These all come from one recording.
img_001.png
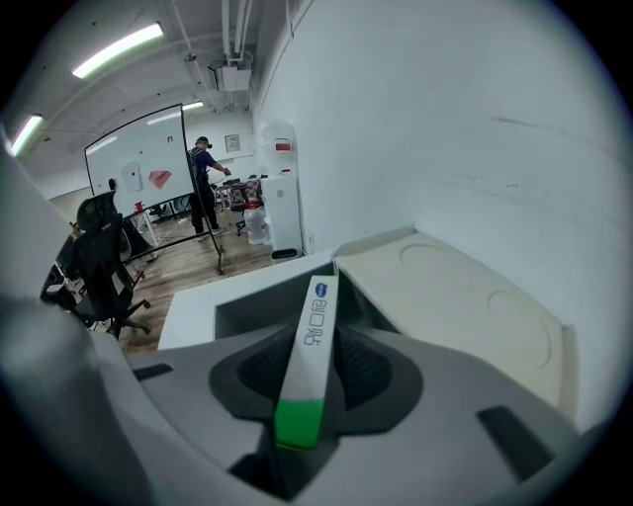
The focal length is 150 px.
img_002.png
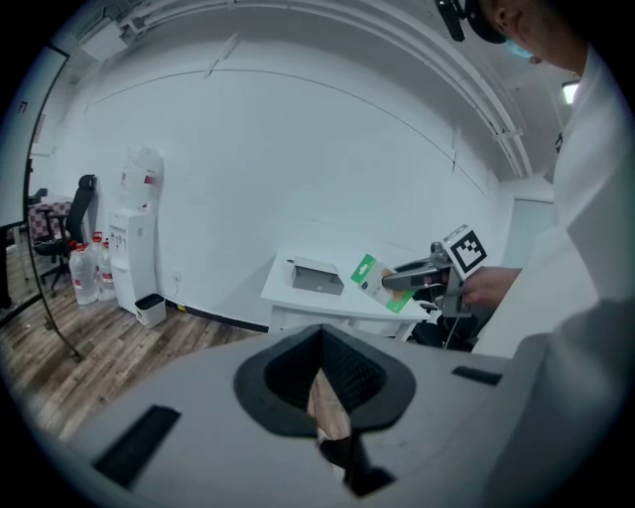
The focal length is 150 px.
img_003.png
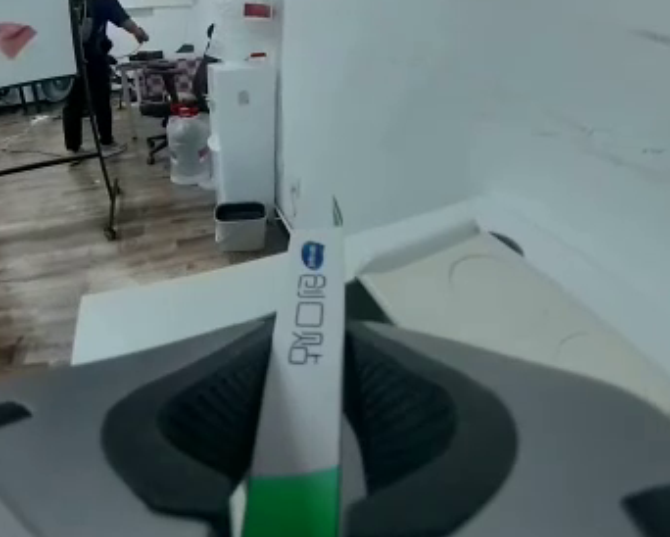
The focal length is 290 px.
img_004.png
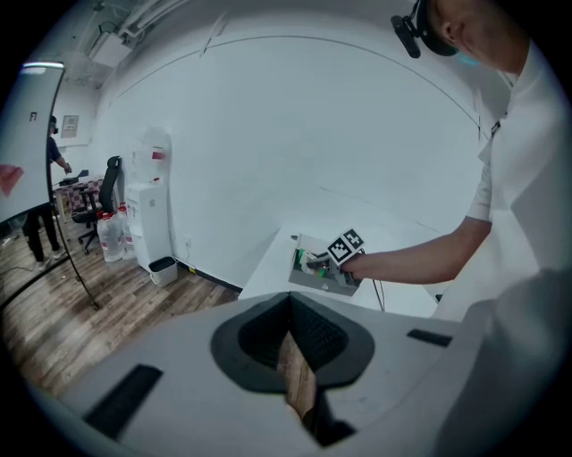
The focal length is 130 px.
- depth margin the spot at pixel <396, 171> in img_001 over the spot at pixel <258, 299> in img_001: 27 cm
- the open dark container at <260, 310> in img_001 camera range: 13 cm
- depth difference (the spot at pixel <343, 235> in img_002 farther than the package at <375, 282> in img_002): 81 cm
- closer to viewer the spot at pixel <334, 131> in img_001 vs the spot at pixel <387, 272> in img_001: the spot at pixel <387, 272> in img_001
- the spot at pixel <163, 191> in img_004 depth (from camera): 88 cm
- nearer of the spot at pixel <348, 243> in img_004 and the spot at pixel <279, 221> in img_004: the spot at pixel <348, 243> in img_004
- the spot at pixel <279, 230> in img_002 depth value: 102 cm
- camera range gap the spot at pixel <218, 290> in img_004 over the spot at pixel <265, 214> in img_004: 22 cm
